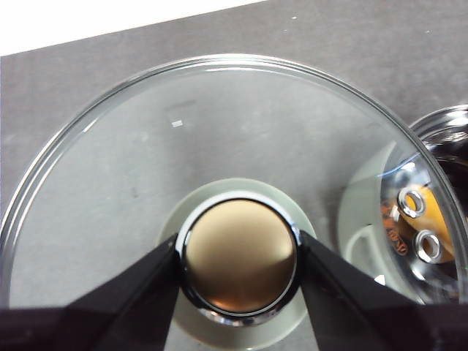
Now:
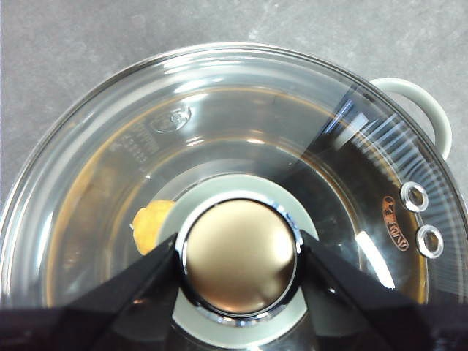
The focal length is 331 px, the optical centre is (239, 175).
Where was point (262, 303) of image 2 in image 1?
moved
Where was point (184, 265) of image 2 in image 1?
moved
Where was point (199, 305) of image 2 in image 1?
moved
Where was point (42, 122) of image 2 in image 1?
[306, 118]
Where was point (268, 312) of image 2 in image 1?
moved
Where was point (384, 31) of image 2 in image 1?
out of view
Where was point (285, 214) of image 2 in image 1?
moved
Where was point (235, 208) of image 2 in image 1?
moved
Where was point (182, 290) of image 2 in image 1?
moved
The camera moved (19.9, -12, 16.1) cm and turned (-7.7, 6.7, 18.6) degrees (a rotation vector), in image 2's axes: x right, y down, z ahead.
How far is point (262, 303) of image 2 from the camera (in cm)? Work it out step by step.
Same point in image 1: it moved, so can't triangulate
Depth ~ 11.4 cm
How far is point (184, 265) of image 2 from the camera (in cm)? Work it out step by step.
Same point in image 1: it moved, so can't triangulate
Depth ~ 11.6 cm
